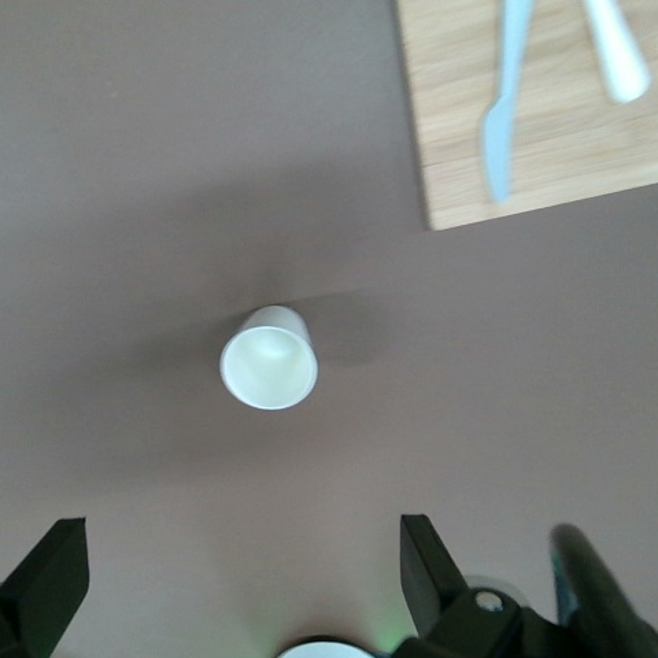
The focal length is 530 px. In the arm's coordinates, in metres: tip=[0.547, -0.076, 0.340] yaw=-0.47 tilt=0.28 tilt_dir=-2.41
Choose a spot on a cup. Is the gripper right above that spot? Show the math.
Cup: pixel (267, 362)
Spot straight below the gripper: (300, 258)
Gap right in the image ≈ -0.028 m
Gap up in the image ≈ -0.089 m
Image right, in the arm's axes = (cos(yaw), sin(yaw)) = (cos(-0.47), sin(-0.47)) = (0.892, -0.453)
Image up, in the arm's axes = (-sin(yaw), cos(yaw)) = (0.453, 0.892)
Move = gap right × image right + gap up × image up = -0.028 × (0.892, -0.453) + (-0.089) × (0.453, 0.892) = (-0.065, -0.067) m
New position = tip + move = (0.547, -0.076) + (-0.065, -0.067) = (0.482, -0.143) m
Length of the move = √((-0.065)² + (-0.067)²) = 0.093 m
Lined up (within 0.02 m)? 0.093 ≥ 0.02, so no
